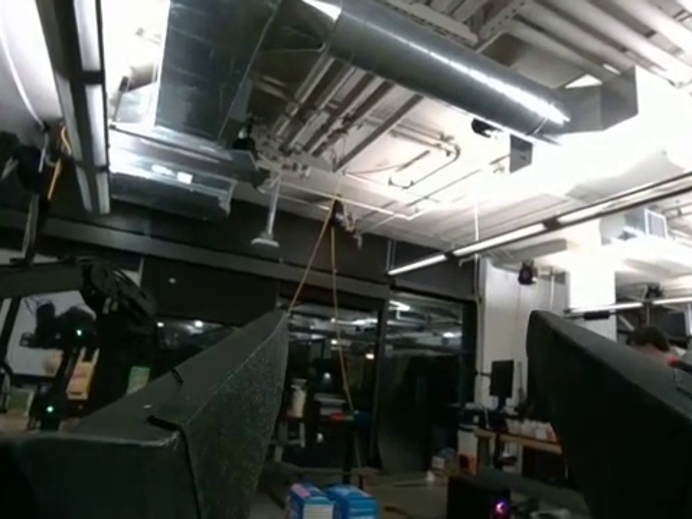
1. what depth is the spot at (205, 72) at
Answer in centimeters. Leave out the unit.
275.1
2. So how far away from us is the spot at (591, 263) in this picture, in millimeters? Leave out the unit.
4768
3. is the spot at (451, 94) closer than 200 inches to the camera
Yes.
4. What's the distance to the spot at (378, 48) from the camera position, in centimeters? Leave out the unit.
204.4
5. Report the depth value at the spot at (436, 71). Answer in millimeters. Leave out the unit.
2161
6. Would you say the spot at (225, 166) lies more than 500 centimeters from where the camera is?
No.
